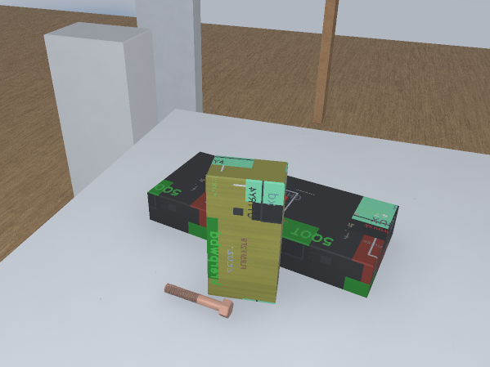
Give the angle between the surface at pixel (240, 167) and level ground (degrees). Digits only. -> 0
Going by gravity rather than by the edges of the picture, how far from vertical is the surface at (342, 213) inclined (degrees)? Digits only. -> 90
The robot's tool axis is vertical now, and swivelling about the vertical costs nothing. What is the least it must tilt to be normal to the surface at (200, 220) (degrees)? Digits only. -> 90
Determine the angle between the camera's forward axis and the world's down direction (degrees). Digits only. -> 58
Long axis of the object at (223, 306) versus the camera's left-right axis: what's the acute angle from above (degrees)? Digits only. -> 22
